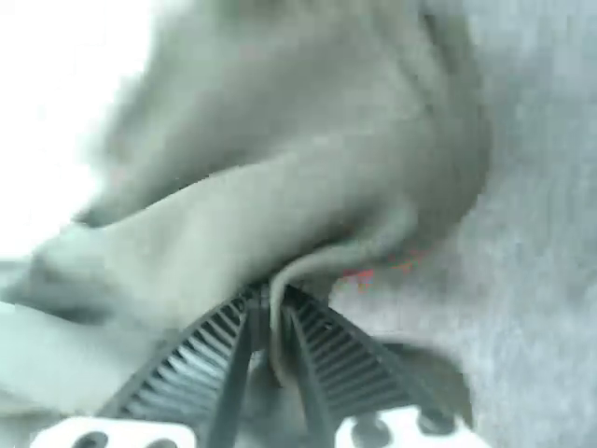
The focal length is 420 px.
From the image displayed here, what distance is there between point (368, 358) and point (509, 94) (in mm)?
134

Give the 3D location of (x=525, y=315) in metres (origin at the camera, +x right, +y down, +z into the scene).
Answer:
(0.101, 0.040, 0.186)

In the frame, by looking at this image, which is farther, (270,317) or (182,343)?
(270,317)

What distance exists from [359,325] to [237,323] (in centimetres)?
10.6

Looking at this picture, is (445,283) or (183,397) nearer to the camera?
(183,397)

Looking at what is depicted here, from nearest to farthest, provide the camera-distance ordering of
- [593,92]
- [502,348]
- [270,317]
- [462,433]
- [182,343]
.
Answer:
[462,433] < [182,343] < [270,317] < [593,92] < [502,348]

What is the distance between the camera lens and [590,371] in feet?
0.605

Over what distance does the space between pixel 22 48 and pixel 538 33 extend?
9.21 inches

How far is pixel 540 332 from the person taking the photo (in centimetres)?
18.6

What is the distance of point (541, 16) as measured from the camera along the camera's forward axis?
0.165m

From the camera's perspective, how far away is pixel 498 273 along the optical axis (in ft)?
0.610

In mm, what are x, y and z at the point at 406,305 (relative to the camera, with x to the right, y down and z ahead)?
(51, 38, 197)

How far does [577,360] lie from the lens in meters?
0.185

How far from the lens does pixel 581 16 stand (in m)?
0.162

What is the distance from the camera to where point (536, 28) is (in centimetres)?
16.6

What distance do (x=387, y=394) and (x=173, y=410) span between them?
0.041 m

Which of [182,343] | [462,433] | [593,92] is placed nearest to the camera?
[462,433]

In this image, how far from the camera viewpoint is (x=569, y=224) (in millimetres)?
177

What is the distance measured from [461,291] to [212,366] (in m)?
0.135

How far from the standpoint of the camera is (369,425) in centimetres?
7.4

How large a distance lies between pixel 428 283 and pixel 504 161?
0.202 ft

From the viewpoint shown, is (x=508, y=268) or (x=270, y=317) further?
(x=508, y=268)

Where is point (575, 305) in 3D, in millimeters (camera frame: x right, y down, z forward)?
(120, 35, 182)
